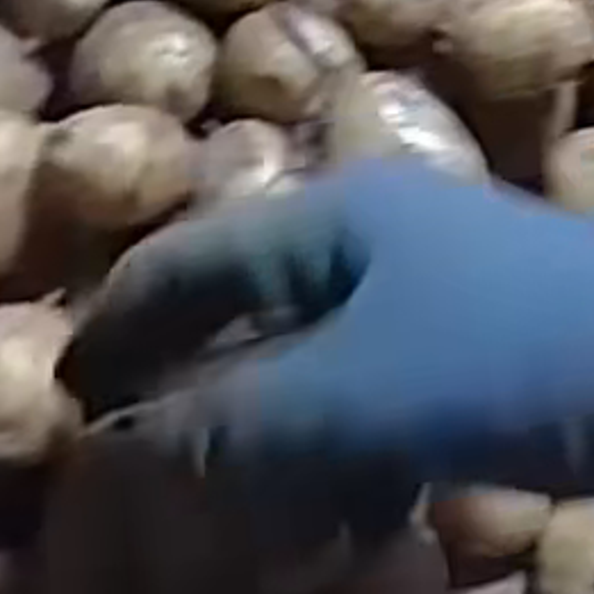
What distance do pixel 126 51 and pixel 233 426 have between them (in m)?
0.178

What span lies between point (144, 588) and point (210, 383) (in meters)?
0.093

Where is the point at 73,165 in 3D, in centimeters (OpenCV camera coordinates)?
(-6.3, -3.7, 44.5)

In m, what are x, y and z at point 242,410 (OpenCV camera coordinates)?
(-0.012, 0.025, 0.344)

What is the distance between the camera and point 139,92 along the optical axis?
0.482 metres

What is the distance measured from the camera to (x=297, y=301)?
35.2cm

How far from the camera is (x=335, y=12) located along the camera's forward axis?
49.0 centimetres

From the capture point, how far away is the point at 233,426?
346mm

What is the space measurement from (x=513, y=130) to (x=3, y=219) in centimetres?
15.7

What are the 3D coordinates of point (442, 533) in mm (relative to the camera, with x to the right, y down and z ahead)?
(43, 69, 462)

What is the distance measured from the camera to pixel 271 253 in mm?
351

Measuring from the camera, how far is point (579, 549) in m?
0.442

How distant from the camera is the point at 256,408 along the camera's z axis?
343 mm

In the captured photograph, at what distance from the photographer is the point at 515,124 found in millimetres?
485

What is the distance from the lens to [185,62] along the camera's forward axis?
48.1cm
